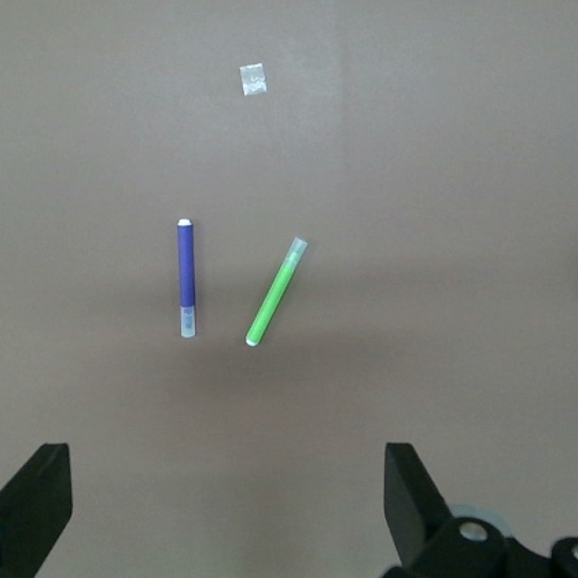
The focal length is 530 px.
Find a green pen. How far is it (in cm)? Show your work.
Position in the image: (278, 293)
Endpoints: (249, 345), (302, 239)
Apparent span = sqrt((302 - 249)**2 + (345 - 239)**2) = 119 px
True span ~ 13.1 cm
Distance = focal length * true span / apparent span = 530 * 13.1 / 119 = 58.3 cm
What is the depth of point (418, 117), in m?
0.558
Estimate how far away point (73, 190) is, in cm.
58.3
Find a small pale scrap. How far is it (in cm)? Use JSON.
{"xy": [251, 78], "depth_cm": 55.7}
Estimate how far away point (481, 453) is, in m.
0.618
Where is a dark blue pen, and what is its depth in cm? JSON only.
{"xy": [187, 278], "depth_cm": 58.6}
